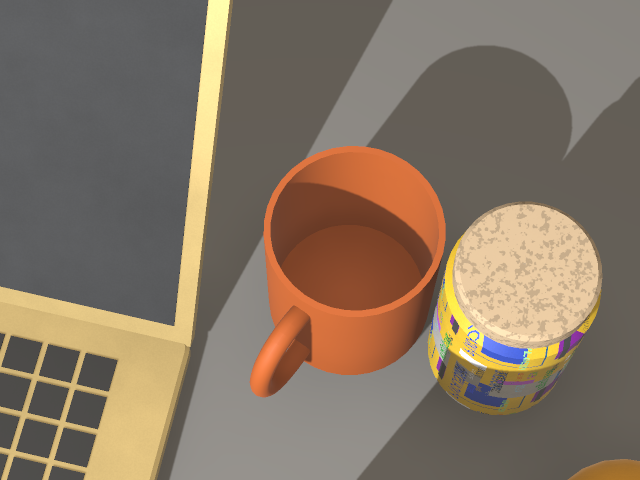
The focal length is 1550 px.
Estimate depth: the mug @ (347,260). Answer: I'd estimate 0.785 m.
depth from camera for the jar @ (513,307) Answer: Estimated at 0.647 m.
Depth estimate for pixel (156,391), please. Answer: About 0.750 m from the camera.
Find the distance between pixel (533,228) and the camera. Answer: Approximately 0.659 m.
Find the real distance, not the image one, between pixel (21,53) and the jar @ (513,307). Answer: My estimate is 0.241 m.
At what distance from the camera does pixel (301,305) appear? Answer: 0.685 m, roughly.
depth from camera for pixel (341,103) Answer: The depth is 0.819 m.
what depth is pixel (407,217) at Answer: That's 0.748 m.
